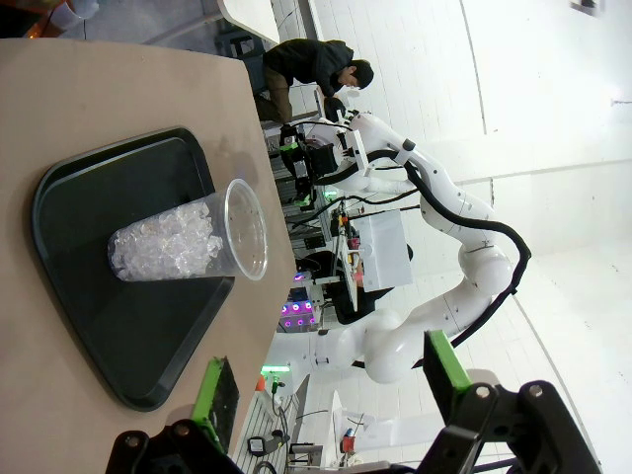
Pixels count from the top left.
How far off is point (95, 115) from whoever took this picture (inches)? 11.9 in
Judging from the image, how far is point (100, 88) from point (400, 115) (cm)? 385.6 cm
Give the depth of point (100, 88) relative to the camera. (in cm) 30.6 cm
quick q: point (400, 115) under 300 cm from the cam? No
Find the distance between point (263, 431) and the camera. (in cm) 86.5 cm
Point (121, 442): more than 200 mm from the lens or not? No
